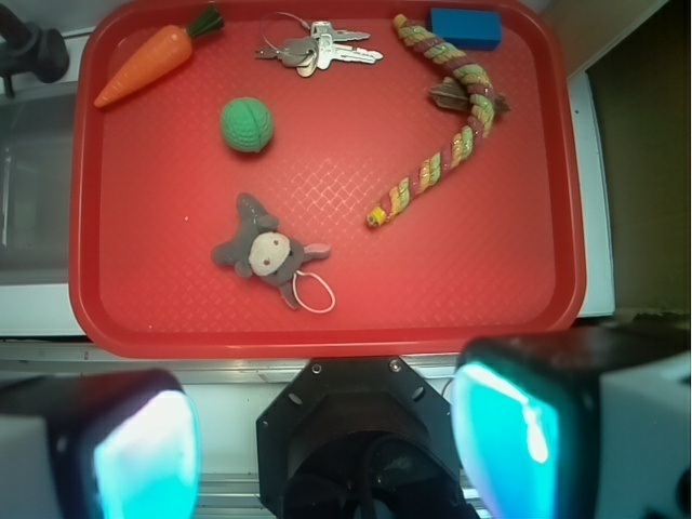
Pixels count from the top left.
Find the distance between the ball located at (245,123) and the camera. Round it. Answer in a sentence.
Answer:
The ball located at (245,123) is at a depth of 25 centimetres.
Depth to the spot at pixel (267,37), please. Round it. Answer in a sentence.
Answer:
The spot at pixel (267,37) has a depth from the camera of 28 centimetres.
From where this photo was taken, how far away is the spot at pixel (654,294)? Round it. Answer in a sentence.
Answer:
The distance between the lens and the spot at pixel (654,294) is 25 centimetres.
